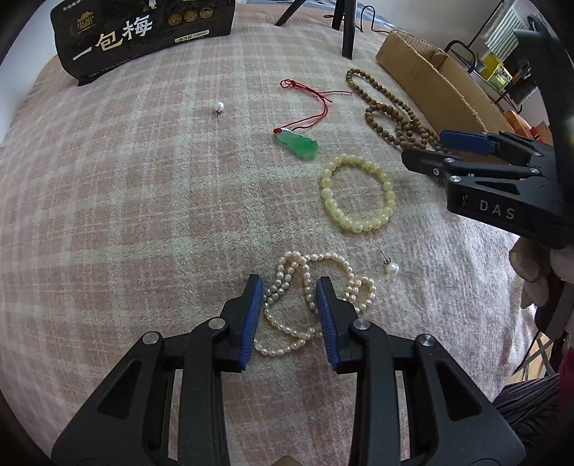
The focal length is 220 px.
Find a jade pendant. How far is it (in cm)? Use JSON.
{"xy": [301, 146], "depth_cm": 15.0}
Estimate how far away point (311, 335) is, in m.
0.114
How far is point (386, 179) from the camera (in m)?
0.155
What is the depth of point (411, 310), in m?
0.129
